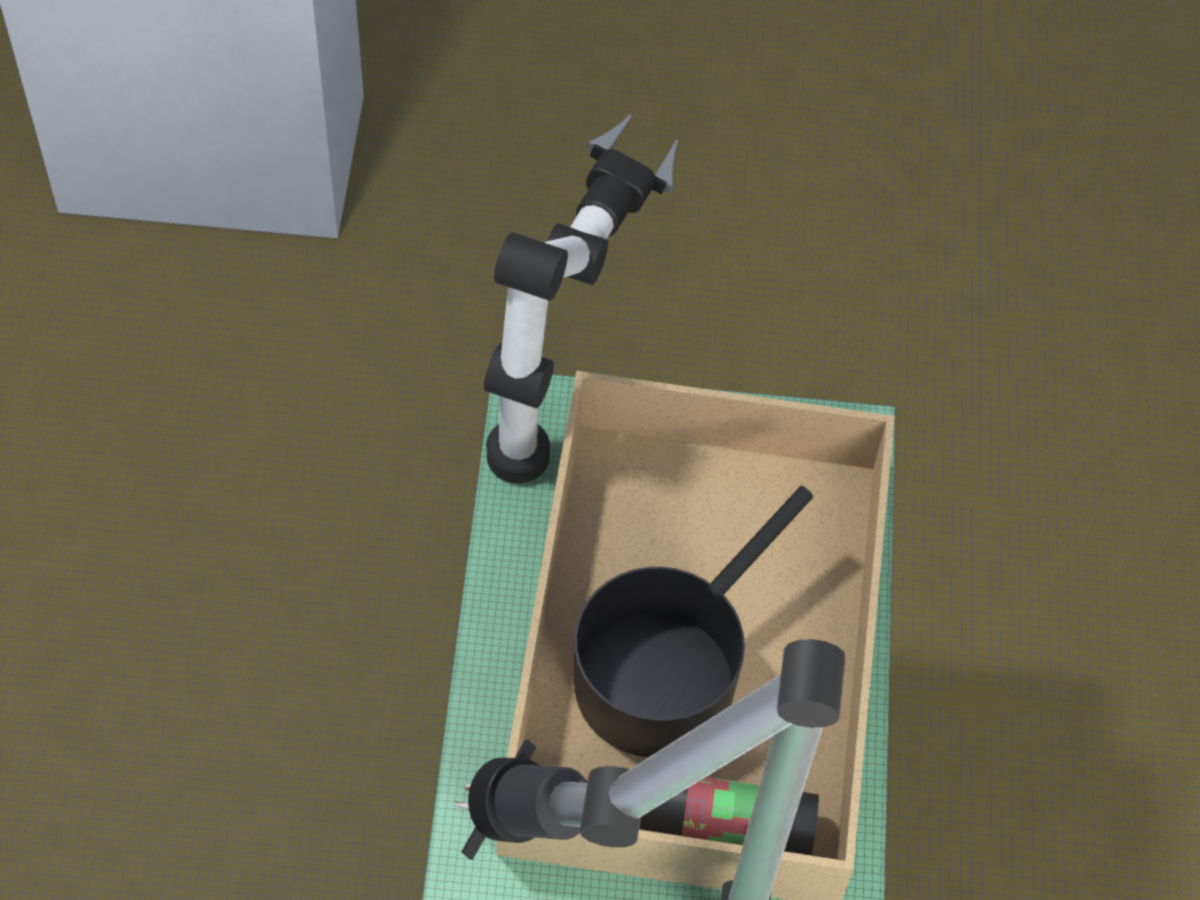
the pot at [664, 647] depth (metres):
2.8
the surface at [287, 835] z-depth (metres):
3.4
the surface at [676, 379] camera distance (metres):
3.9
the surface at [886, 155] camera depth (metres):
4.2
